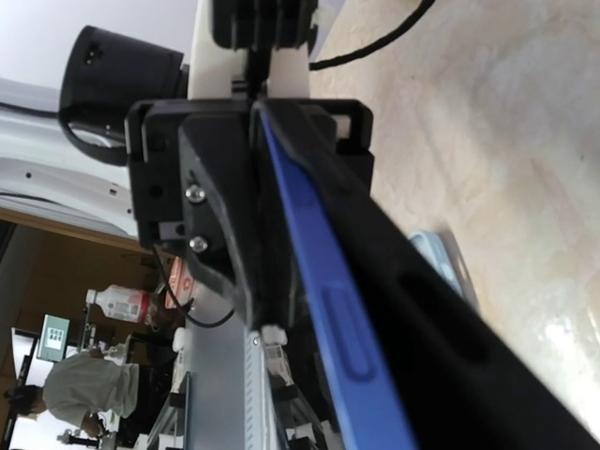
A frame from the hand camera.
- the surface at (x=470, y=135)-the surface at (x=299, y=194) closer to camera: The surface at (x=299, y=194)
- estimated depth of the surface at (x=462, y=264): 25.2 centimetres
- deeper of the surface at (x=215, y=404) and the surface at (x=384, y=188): The surface at (x=215, y=404)
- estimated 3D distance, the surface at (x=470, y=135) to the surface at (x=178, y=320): 92.5 centimetres
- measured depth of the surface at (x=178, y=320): 107.3 centimetres
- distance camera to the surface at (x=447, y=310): 7.0 centimetres
